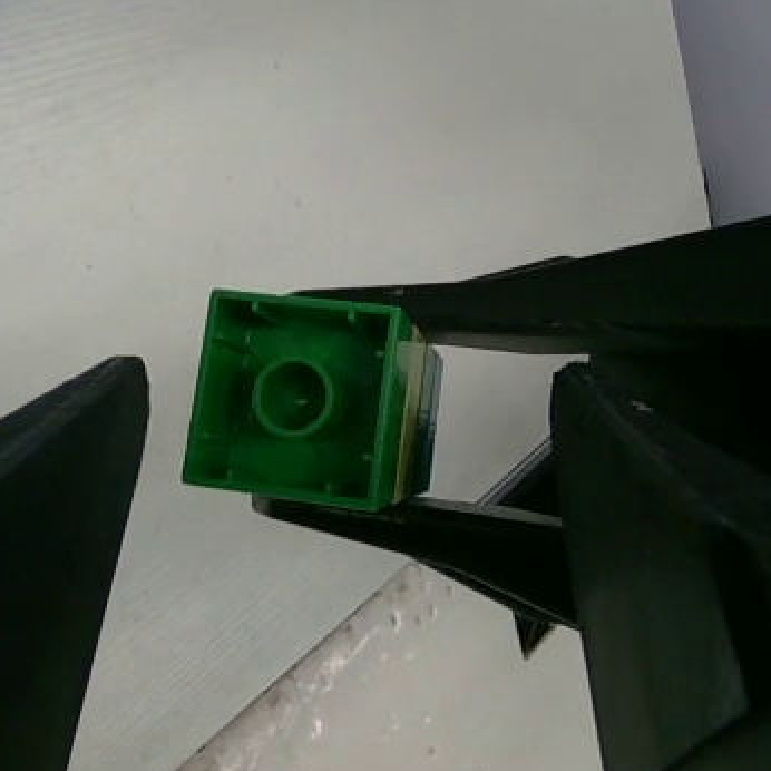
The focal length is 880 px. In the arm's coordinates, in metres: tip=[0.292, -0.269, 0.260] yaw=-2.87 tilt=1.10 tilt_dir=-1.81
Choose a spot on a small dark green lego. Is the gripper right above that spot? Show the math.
Small dark green lego: pixel (317, 388)
Where the gripper would land: (325, 375)
Gap right in the picture ~ 0.002 m
Gap up in the picture ~ -0.003 m
Picture right, in the arm's axes = (cos(yaw), sin(yaw)) = (cos(-2.87), sin(-2.87)) = (-0.963, -0.268)
Picture up, in the arm's axes = (-sin(yaw), cos(yaw)) = (0.268, -0.963)
Move = gap right * picture right + gap up * picture up = 0.002 * (-0.963, -0.268) + (-0.003) * (0.268, -0.963) = (-0.003, 0.002) m
Goal = tip + move = (0.292, -0.269) + (-0.003, 0.002) = (0.289, -0.267) m
Length of the move = sqrt((-0.003)**2 + 0.002**2) = 0.004 m
Lined up (within 0.02 m)? 0.004 < 0.02, so yes
